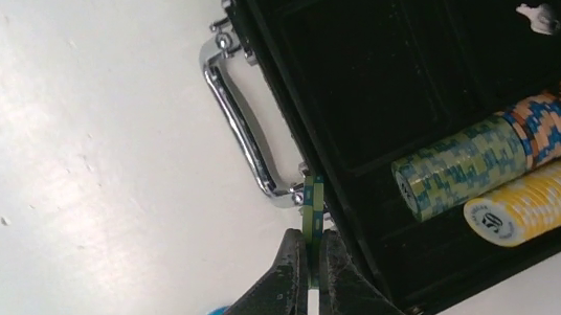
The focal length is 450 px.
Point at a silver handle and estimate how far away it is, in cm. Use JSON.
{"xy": [284, 193], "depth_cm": 28.9}
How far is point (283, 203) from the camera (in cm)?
29.3
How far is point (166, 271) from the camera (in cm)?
29.4
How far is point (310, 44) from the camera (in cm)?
25.7
